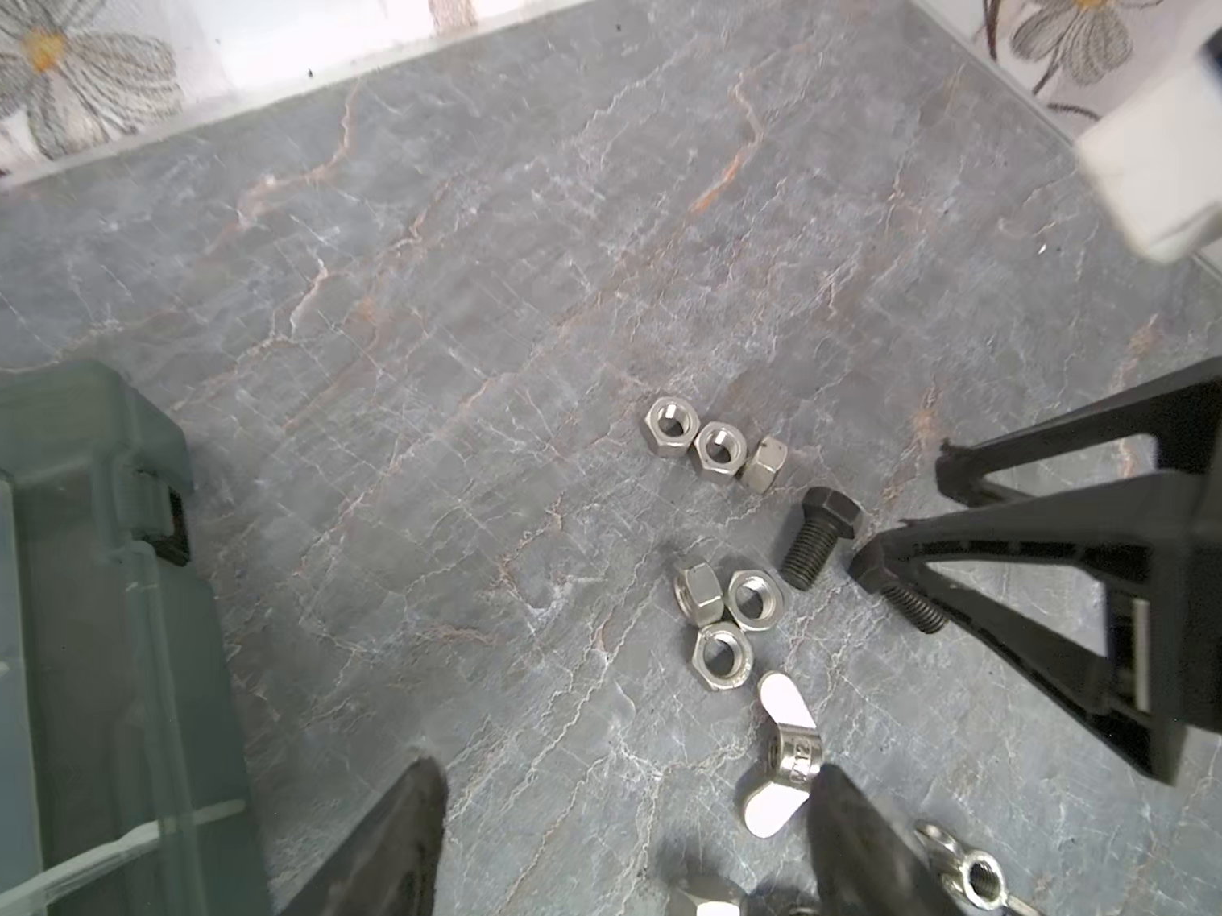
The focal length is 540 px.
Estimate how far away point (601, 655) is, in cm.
21.4
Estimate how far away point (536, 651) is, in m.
0.212
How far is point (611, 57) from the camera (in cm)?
33.5
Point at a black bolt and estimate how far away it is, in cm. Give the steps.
Pixel: (830, 515)
Opposite edges: (805, 589), (837, 491)
Span in the image = √((837 − 805)² + (589 − 491)²) = 103 px
Real span ≈ 4.1 cm
Distance from the camera = focal length × real span ÷ span in the image = 540 × 4.1 ÷ 103 = 21.5 cm
